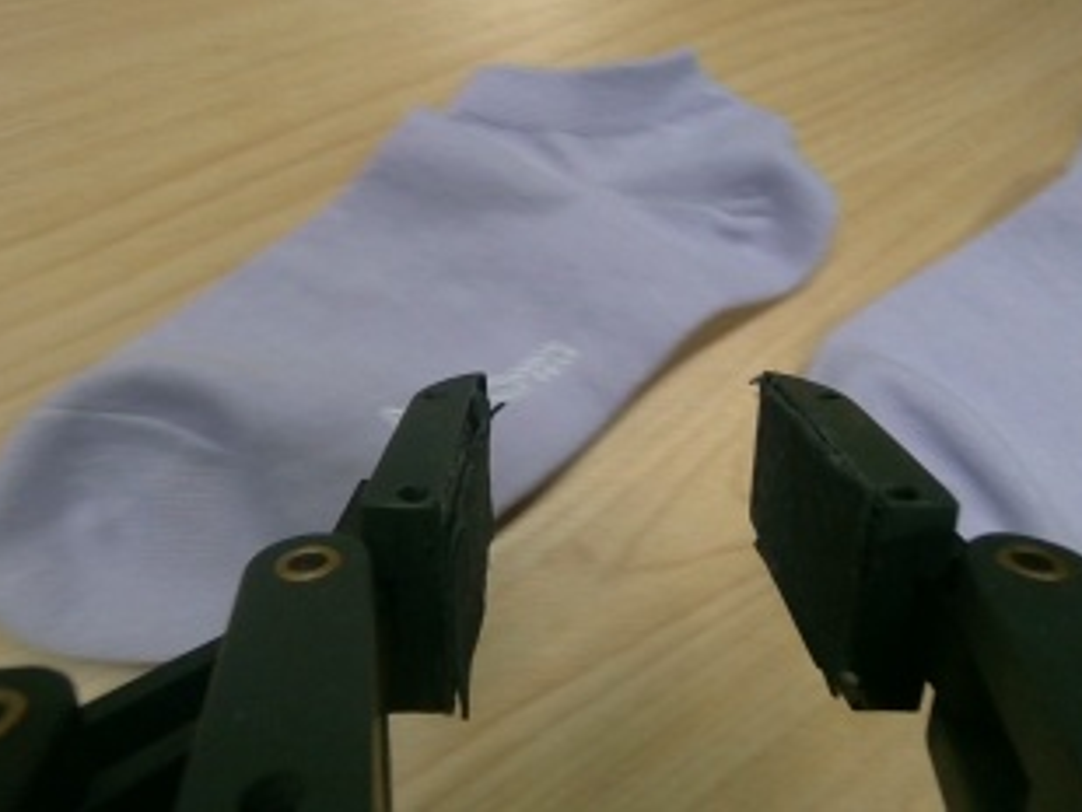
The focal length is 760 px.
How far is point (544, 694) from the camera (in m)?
0.134
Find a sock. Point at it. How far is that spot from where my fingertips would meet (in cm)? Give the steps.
Where the fingertips would meet: pixel (611, 442), depth ~ 11.4 cm
Sock: pixel (565, 218), depth ~ 17.2 cm
Ahead = object depth - fingertip depth = 17.2 - 11.4 = 5.8 cm
Right of the fingertips ~ -0.5 cm
Down from the fingertips ~ -4.7 cm
Total distance = sqrt(ahead**2 + right**2 + down**2) = sqrt(5.8**2 + (-0.5)**2 + (-4.7)**2) = 7.5 cm
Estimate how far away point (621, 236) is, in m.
0.170
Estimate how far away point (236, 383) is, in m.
0.143
